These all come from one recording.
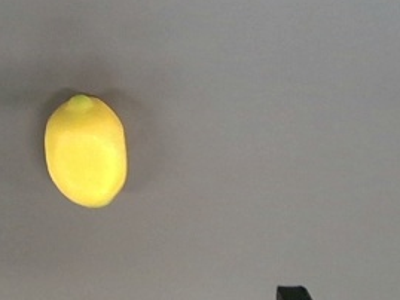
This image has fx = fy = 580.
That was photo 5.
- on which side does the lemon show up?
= left
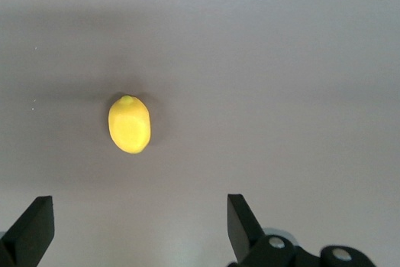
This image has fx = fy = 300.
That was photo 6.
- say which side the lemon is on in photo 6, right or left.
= left
